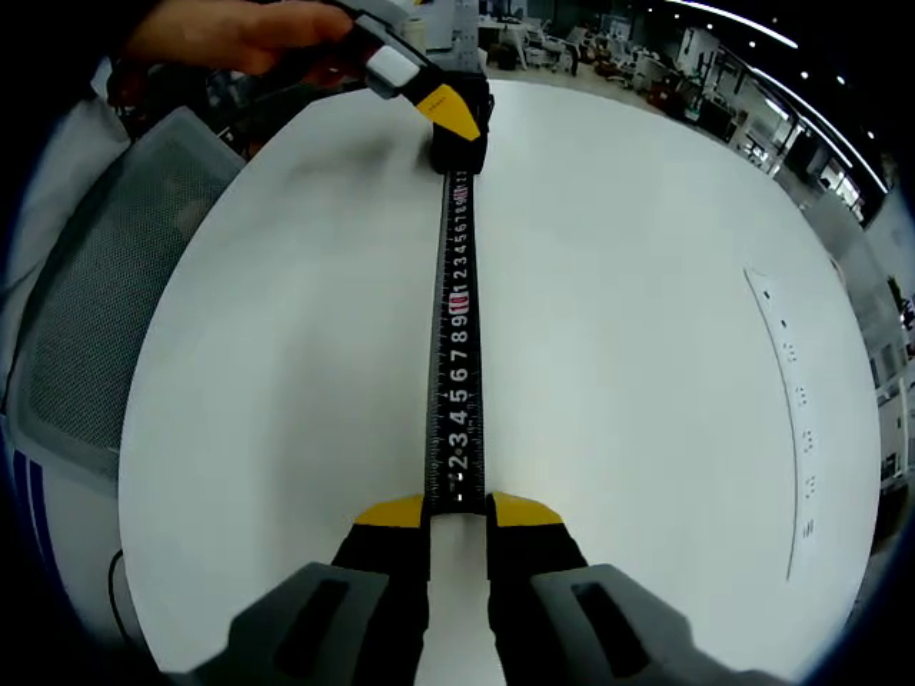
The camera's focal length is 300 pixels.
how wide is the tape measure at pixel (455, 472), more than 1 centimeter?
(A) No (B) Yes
B
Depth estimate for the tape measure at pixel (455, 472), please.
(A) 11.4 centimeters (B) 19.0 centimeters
A
